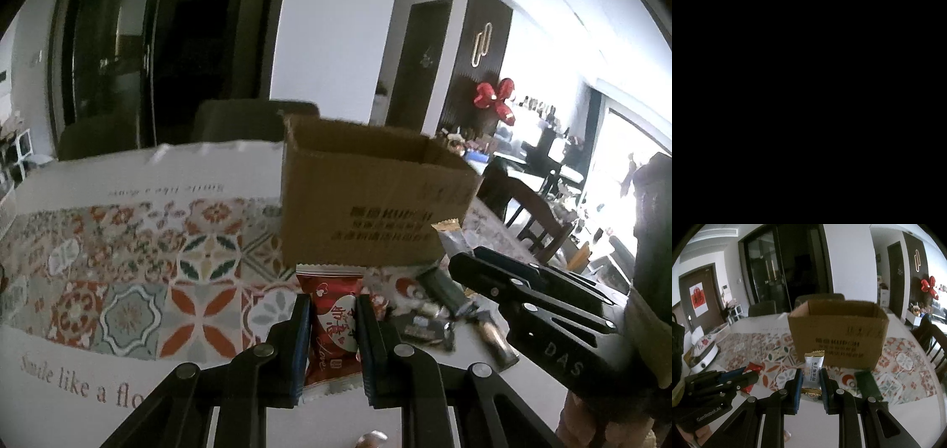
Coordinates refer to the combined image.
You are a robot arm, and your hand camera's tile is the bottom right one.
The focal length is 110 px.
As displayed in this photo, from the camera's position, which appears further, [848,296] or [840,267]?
[848,296]

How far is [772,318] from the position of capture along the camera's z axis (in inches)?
29.03

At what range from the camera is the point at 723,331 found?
0.602 meters

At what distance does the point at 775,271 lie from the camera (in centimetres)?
135.9

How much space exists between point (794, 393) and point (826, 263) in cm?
143.4

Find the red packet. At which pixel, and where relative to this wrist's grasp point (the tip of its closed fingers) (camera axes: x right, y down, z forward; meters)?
(752,368), offset (-0.086, 0.002, 0.005)

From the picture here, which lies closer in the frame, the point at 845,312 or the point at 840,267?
the point at 845,312

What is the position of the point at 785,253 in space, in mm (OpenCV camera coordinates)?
(-391, -1375, 1167)

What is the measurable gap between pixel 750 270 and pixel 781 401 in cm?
218.3

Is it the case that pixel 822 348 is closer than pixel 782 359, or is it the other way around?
pixel 822 348

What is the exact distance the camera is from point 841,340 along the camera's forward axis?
227 millimetres

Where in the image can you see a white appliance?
(704, 357)

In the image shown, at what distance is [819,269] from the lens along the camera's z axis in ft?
4.131

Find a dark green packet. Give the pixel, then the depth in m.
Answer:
[867,384], 0.213 m

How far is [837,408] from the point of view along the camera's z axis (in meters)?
0.064

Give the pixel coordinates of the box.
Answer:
(838,338)

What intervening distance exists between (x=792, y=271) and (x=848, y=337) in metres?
1.619

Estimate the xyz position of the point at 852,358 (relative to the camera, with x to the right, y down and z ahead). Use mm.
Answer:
(102, 40, 248)

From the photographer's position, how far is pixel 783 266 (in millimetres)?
1291

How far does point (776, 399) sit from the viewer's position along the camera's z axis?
65mm

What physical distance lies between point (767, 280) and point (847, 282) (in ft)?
4.265
